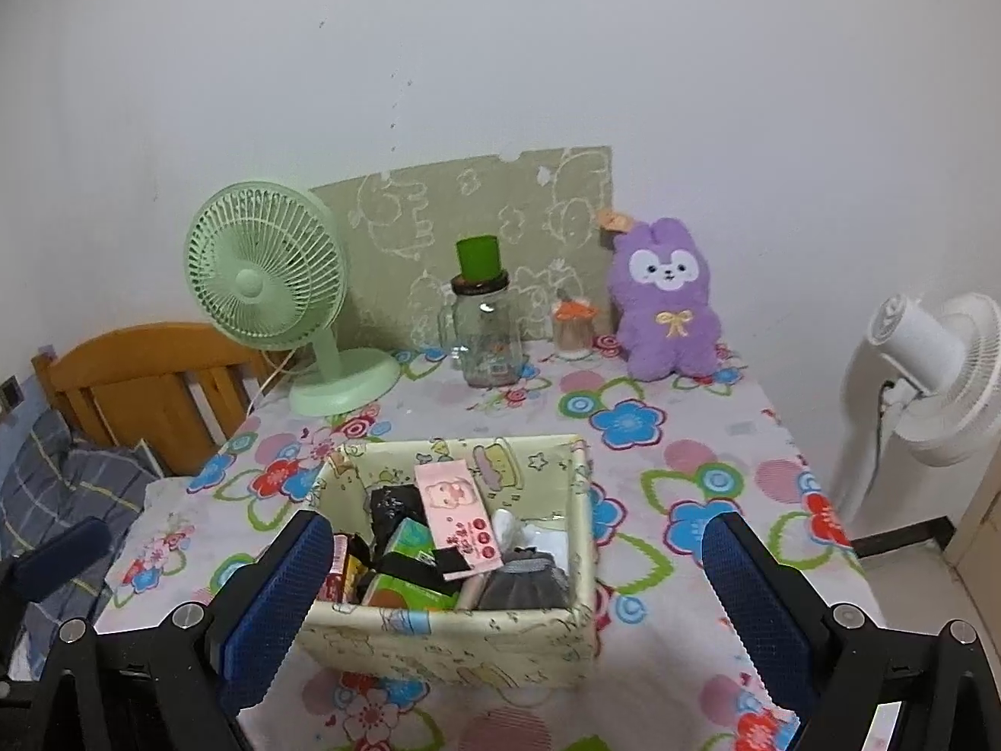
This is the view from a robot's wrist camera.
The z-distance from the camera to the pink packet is 302 mm.
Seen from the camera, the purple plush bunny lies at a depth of 547 mm.
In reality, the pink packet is 40 mm wide.
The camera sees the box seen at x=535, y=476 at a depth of 348 mm.
